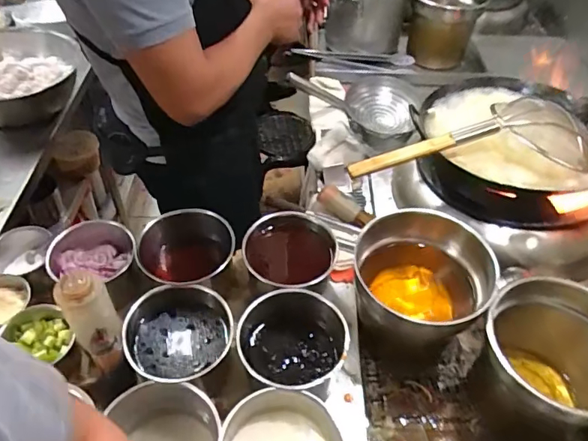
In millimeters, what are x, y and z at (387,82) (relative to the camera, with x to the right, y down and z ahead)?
(258, -382, 1348)

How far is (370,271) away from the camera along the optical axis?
0.893 m

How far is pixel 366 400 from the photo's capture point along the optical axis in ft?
2.806

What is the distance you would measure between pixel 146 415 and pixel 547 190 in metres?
0.833

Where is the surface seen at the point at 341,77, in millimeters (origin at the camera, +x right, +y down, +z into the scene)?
(140, -422, 1433)

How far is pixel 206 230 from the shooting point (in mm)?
931

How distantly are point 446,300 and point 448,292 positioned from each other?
14mm

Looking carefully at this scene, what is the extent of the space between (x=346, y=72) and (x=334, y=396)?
959 millimetres

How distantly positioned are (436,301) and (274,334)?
29.3 centimetres

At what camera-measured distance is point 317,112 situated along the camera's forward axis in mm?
1310

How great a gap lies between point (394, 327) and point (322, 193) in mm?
330

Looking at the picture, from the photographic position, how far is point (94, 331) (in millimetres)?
694

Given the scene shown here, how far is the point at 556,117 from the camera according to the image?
0.995 m

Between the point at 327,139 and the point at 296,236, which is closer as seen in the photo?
the point at 296,236

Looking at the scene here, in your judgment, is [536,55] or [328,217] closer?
[328,217]

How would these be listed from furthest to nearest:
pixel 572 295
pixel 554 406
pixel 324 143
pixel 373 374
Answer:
1. pixel 324 143
2. pixel 373 374
3. pixel 572 295
4. pixel 554 406

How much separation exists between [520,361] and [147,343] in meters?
0.661

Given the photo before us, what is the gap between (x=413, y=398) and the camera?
83.7cm

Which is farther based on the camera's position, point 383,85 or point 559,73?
point 383,85

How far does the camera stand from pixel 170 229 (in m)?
0.916

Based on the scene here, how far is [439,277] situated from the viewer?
86.2 centimetres

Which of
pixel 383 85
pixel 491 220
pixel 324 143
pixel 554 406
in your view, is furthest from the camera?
pixel 383 85

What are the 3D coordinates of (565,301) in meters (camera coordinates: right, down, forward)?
(0.423, 0.127, 0.765)
